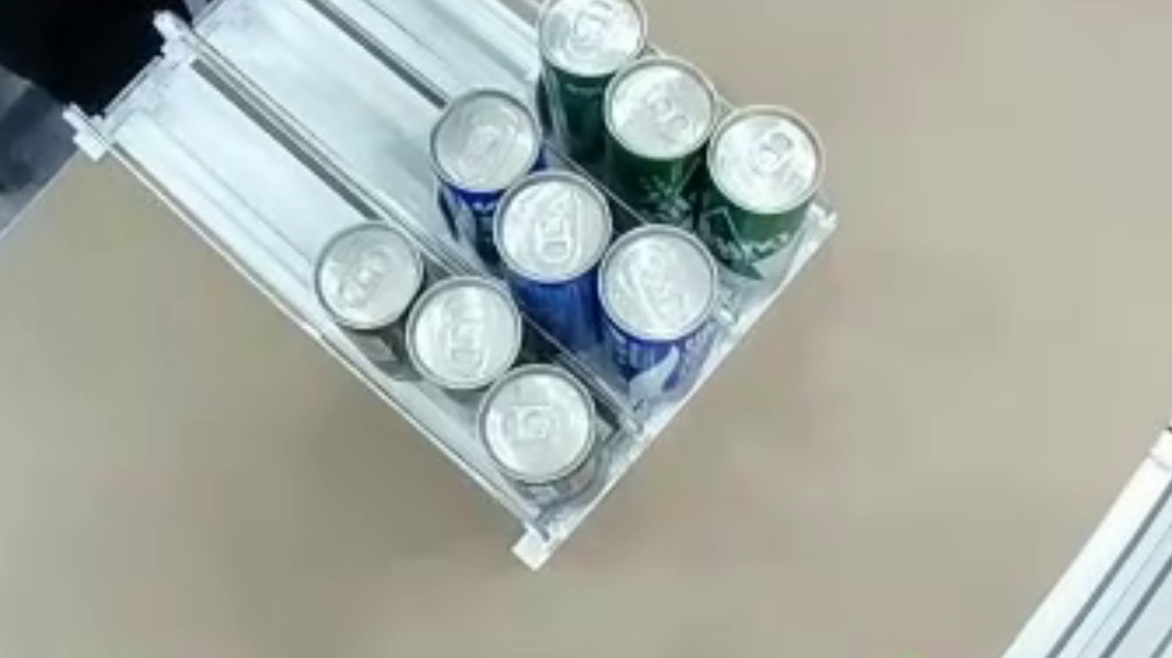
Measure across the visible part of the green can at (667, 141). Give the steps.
Physical size: about 4.4 cm
Opposite edges: (608, 138), (706, 143)
Size in the image = sqrt((706 - 608)^2 + (143 - 138)^2) = 98 px
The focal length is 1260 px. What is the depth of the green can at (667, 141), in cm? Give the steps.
Distance from the camera = focal length * physical size / size in the image = 1260 * 4.4 / 98 = 56.6 cm
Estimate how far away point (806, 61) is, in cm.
71.1
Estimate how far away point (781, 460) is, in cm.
65.3
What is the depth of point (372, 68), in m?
0.730
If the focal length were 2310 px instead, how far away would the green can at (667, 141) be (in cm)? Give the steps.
Distance from the camera = focal length * physical size / size in the image = 2310 * 4.4 / 98 = 103.7 cm
